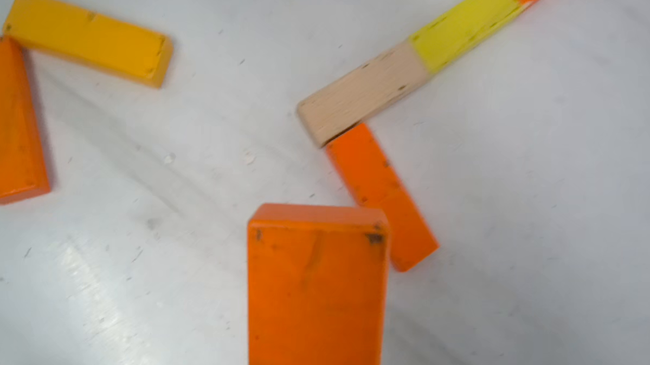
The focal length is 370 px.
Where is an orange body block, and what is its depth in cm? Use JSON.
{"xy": [380, 196], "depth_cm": 22.9}
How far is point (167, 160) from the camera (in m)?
0.225
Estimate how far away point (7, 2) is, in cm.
22.7
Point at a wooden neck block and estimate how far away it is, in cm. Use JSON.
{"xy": [359, 100], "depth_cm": 23.5}
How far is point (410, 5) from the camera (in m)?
0.266
